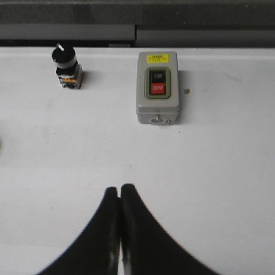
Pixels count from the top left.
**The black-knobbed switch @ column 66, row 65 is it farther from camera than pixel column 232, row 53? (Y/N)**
N

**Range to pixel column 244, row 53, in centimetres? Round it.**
About 47 centimetres.

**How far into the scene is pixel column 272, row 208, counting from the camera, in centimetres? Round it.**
Approximately 36 centimetres.

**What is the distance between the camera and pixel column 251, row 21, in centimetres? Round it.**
Somewhere near 42 centimetres.

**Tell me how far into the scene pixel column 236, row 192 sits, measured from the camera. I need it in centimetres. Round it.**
37 centimetres or so.

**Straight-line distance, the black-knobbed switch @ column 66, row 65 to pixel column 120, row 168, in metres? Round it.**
Roughly 0.17 metres.

